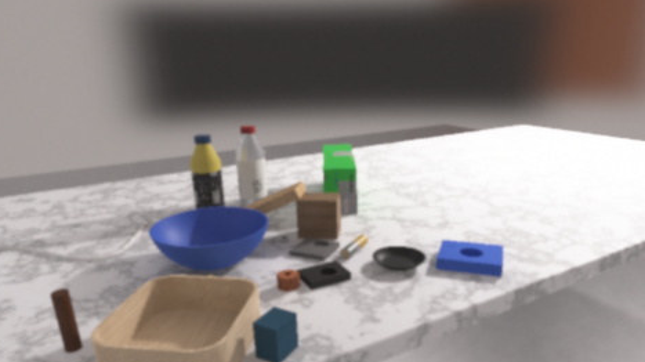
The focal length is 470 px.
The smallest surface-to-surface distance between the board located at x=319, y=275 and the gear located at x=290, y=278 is 0.7 cm.
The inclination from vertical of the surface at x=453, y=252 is 89°.
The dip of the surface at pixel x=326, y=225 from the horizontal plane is 90°.
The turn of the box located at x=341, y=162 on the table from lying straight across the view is 90°.
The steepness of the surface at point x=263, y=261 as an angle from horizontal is 0°.
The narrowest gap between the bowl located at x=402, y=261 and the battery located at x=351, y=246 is 3.2 cm.
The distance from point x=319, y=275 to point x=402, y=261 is 13.3 cm.
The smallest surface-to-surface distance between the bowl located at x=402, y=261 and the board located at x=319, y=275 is 4.4 cm.
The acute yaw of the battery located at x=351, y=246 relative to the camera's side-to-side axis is 60°.
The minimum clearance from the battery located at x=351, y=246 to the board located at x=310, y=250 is 1.8 cm.
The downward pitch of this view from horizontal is 15°.
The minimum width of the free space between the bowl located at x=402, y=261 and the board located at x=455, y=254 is 1.5 cm.
